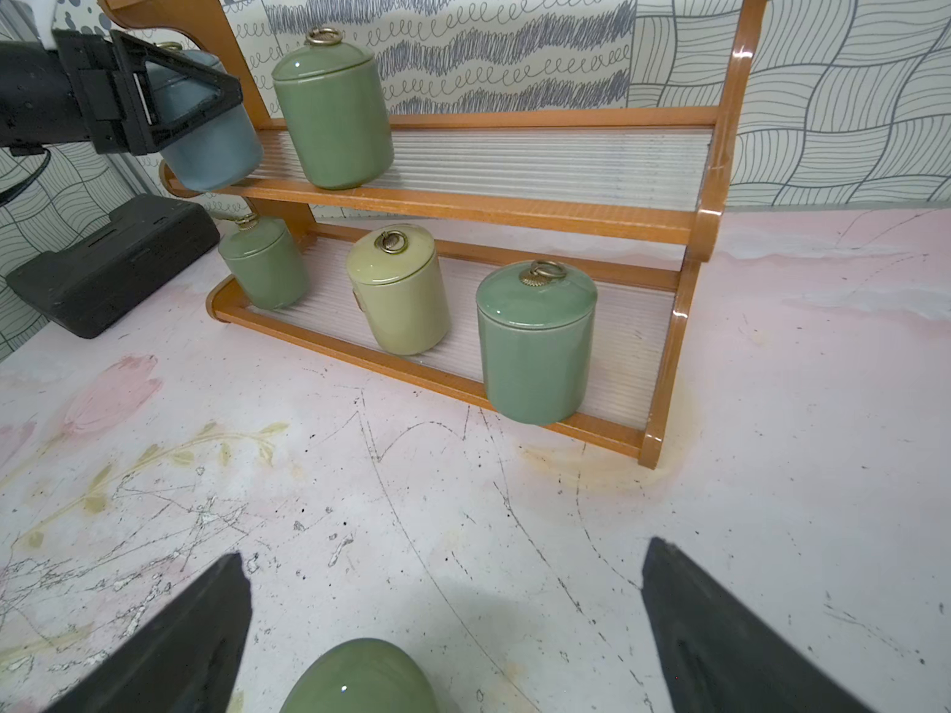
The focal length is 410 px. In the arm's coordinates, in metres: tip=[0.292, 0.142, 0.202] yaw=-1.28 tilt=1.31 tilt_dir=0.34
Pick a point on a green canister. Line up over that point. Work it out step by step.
Green canister: at (394, 269)
Going straight down, the gripper lands: below the image
Error right in the image ≈ -0.056 m
Error up in the image ≈ 0.243 m
Image right, in the arm's axes = (cos(yaw), sin(yaw)) = (cos(-1.28), sin(-1.28)) = (0.287, -0.958)
Image up, in the arm's axes = (-sin(yaw), cos(yaw)) = (0.958, 0.287)
Move = error right × image right + error up × image up = -0.056 × (0.287, -0.958) + 0.243 × (0.958, 0.287) = (0.217, 0.123) m
Target = tip + move = (0.292, 0.142) + (0.217, 0.123) = (0.509, 0.265) m
Distance to move = √(0.217² + 0.123²) = 0.249 m
Lined up to begin with (within 0.02 m)? 0.249 ≥ 0.02, so no
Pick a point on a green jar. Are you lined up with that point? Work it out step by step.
Green jar: at (259, 251)
Going straight down, the gripper lands: below the image
Error right in the image ≈ -0.213 m
Error up in the image ≈ 0.338 m
Image right, in the arm's axes = (cos(yaw), sin(yaw)) = (cos(-1.28), sin(-1.28)) = (0.287, -0.958)
Image up, in the arm's axes = (-sin(yaw), cos(yaw)) = (0.958, 0.287)
Move = error right × image right + error up × image up = -0.213 × (0.287, -0.958) + 0.338 × (0.958, 0.287) = (0.263, 0.301) m
Target = tip + move = (0.292, 0.142) + (0.263, 0.301) = (0.555, 0.443) m
Distance to move = √(0.263² + 0.301²) = 0.400 m
Lined up (within 0.02 m)? 0.400 ≥ 0.02, so no
